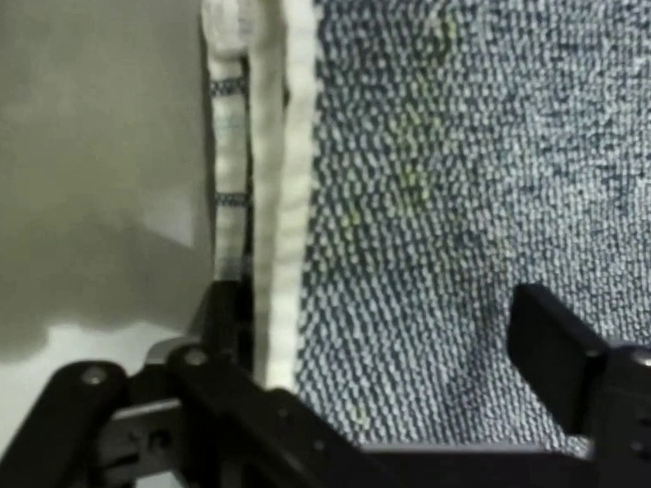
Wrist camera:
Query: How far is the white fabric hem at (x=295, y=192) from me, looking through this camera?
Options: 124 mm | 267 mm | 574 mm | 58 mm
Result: 124 mm
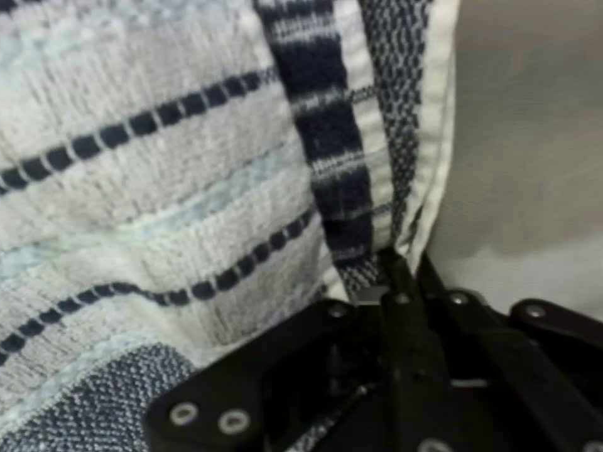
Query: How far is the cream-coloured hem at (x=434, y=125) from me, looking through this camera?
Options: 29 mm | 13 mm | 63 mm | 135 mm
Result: 135 mm
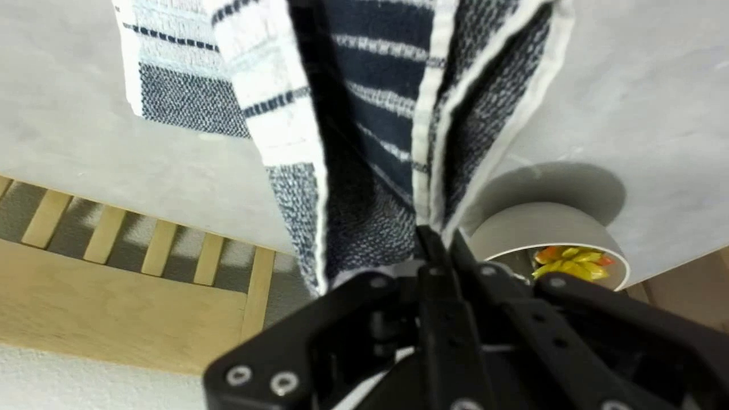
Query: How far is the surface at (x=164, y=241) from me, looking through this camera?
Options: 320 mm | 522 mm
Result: 522 mm
